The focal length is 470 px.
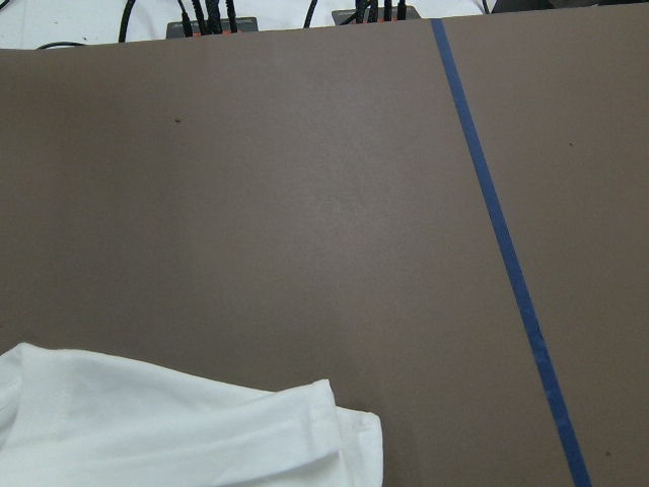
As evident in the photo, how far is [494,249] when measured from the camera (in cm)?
31.9

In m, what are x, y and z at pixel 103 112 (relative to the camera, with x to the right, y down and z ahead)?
(-0.163, -0.095, 0.343)

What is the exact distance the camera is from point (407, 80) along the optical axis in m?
0.37

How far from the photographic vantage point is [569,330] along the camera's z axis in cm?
30.0

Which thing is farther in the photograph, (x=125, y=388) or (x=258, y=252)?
(x=258, y=252)

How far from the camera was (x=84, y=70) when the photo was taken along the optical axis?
356 millimetres

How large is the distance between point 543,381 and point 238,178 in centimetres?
23.8

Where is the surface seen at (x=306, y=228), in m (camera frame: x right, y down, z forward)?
(-0.013, -0.009, 0.317)

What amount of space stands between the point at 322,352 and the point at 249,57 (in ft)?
0.78

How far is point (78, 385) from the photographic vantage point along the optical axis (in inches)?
10.63

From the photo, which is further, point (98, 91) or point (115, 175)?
point (98, 91)

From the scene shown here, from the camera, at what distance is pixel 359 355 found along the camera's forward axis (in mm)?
287

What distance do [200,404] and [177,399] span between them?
1.3cm

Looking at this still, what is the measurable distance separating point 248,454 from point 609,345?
0.23m

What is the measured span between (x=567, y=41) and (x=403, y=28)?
0.14 meters

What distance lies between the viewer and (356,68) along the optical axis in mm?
373

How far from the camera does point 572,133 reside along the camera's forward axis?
36.1 cm

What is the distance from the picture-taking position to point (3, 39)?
49.2cm

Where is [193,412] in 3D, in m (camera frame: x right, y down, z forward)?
(-0.076, 0.097, 0.268)

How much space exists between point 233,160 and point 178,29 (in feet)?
0.75

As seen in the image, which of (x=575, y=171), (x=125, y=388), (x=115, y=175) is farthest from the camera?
(x=575, y=171)

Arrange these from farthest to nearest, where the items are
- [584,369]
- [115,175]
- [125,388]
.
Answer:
[115,175] > [584,369] > [125,388]
